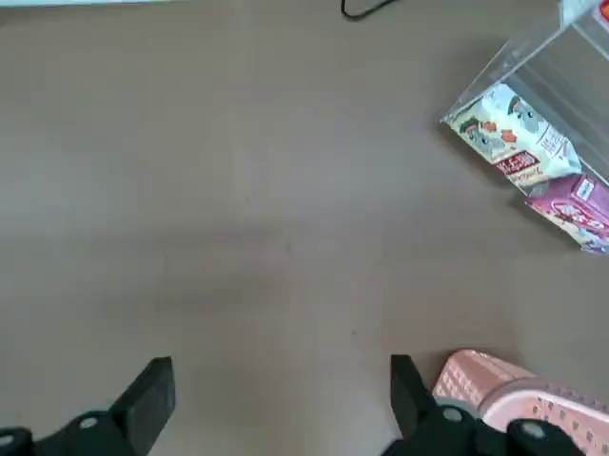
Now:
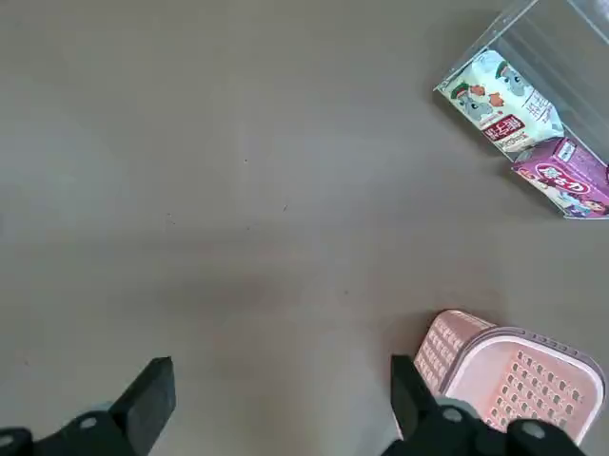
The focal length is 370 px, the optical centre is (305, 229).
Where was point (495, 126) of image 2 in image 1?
[507, 161]
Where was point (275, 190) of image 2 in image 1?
[277, 230]
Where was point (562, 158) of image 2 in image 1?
[581, 196]
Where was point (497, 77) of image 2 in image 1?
[509, 113]
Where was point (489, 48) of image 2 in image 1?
[500, 83]
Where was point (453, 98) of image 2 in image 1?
[462, 132]
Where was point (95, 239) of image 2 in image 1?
[91, 286]
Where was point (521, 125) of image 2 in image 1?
[536, 161]
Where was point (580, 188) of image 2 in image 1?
[601, 226]
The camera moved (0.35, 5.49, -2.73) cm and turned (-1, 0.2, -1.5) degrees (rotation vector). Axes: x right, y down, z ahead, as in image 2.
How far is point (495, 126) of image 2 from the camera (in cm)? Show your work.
In image 1: (507, 161)
Lens distortion: small
Corrected for the turn = (507, 161) rotated by (1, -0.2, 1.5) degrees = (508, 160)
Disparity in y = 160 - 126 = 34 px
Pixels from centre = 160 - 229 = -69 px
Depth = (focal length * move down - pixels from centre * move ahead) / disparity = (370 * 5.49 - (-69) * (-2.73)) / 34 = (2031.3 - 188.37) / 34 = 1842.93 / 34 = 54.2 cm
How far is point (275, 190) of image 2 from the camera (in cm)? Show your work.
In image 1: (277, 230)
Lens distortion: small
Corrected for the turn = (277, 230) rotated by (1, -0.2, 1.5) degrees = (276, 223)
Disparity in y = 223 - 190 = 33 px
Pixels from centre = 223 - 229 = -6 px
Depth = (focal length * move down - pixels from centre * move ahead) / disparity = (370 * 5.49 - (-6) * (-2.73)) / 33 = (2031.3 - 16.38) / 33 = 2014.92 / 33 = 61.1 cm
